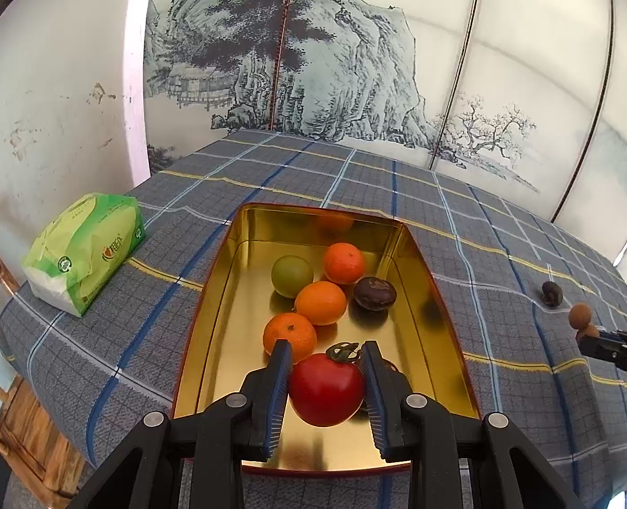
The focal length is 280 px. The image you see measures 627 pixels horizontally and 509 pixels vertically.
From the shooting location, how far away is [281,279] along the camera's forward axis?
23.2 cm

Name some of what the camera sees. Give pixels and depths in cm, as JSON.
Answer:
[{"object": "dark fruit", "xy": [374, 293], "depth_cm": 23.6}, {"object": "green fruit", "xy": [291, 276], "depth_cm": 23.2}, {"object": "red fruit", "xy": [326, 388], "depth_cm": 9.6}]

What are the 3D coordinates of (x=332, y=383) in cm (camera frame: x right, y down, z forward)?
(0.7, 4.8, 9.6)

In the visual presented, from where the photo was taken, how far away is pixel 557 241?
0.51 m

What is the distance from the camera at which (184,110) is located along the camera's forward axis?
75.9 cm

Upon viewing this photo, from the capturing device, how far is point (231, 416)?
0.224 feet

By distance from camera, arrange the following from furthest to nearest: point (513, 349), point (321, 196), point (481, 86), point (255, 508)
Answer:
1. point (481, 86)
2. point (321, 196)
3. point (513, 349)
4. point (255, 508)

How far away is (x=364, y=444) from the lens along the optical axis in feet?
0.50

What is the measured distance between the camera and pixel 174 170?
0.45m

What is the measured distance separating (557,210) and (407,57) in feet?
2.30

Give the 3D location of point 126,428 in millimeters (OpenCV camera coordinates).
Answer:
(-131, 116, 130)

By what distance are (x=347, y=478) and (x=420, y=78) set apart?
845 mm

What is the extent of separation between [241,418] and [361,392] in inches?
2.01

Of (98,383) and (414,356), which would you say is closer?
(98,383)

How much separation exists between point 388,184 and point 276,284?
363mm

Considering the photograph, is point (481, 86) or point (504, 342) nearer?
point (504, 342)

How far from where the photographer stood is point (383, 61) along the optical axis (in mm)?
607

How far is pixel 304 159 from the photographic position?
1.815 feet
